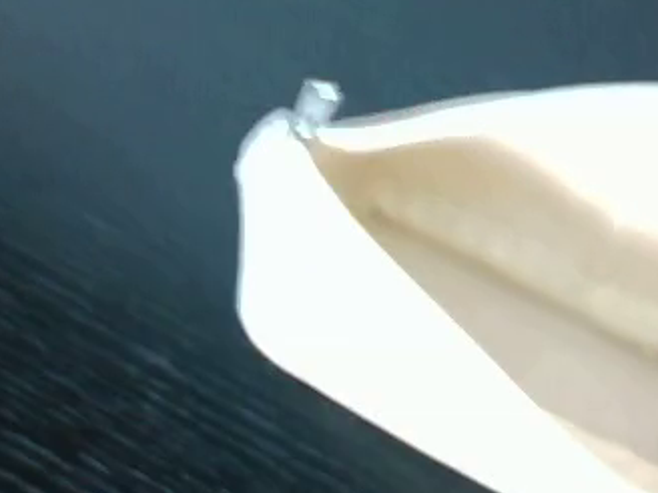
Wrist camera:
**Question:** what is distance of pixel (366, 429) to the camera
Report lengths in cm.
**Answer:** 35.6 cm

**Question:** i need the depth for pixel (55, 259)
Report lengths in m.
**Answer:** 0.378 m

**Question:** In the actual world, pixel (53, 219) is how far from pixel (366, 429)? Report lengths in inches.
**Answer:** 4.6 in

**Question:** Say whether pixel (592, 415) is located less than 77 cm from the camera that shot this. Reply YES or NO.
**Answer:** YES

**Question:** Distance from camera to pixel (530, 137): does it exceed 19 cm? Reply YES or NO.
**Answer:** YES

